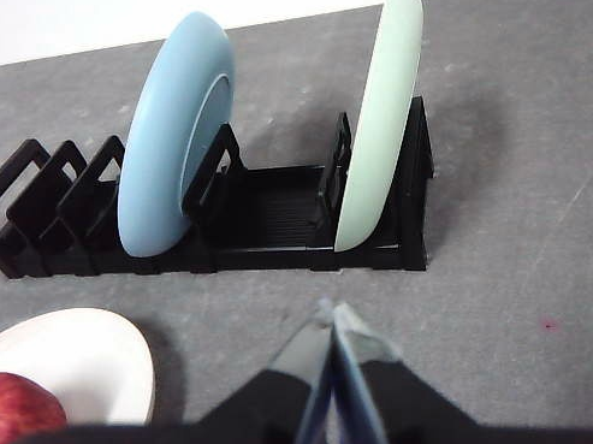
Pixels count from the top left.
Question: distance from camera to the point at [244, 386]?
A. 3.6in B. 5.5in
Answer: A. 3.6in

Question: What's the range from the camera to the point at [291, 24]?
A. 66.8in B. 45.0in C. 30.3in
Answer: C. 30.3in

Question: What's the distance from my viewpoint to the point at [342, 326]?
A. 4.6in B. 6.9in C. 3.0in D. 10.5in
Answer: A. 4.6in

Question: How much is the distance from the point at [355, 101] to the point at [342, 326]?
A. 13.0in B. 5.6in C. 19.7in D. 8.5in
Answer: C. 19.7in

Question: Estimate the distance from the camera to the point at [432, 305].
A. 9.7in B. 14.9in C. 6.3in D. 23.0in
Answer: B. 14.9in

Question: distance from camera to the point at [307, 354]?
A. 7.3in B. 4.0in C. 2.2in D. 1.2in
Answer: B. 4.0in

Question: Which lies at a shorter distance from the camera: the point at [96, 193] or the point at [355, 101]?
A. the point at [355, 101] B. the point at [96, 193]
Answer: B. the point at [96, 193]

